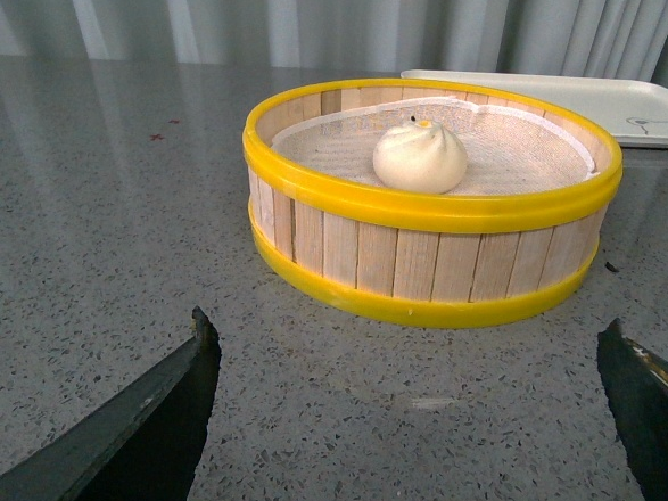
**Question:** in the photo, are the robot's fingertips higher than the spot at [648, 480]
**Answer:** Yes.

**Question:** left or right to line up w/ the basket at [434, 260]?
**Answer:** To center on the basket at [434, 260], the arm must translate right.

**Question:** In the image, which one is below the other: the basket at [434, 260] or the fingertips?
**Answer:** In the image, the fingertips are below the basket at [434, 260].

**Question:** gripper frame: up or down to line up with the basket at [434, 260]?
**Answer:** To aim directly at the basket at [434, 260], the end effector must shift, in its own frame, down.

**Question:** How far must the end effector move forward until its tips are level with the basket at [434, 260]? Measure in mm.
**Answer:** The basket at [434, 260] lies ahead of the gripper tips, along the gripper axis, by 91 millimetres.

